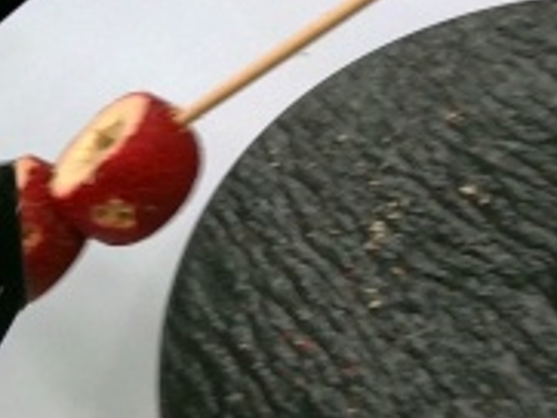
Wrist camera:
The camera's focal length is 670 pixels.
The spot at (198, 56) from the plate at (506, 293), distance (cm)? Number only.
20
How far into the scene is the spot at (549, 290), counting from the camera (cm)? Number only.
18
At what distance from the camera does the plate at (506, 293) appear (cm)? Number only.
18
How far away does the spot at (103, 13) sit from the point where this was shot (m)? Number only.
0.41
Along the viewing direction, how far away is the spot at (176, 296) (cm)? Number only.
21
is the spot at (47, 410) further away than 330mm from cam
no
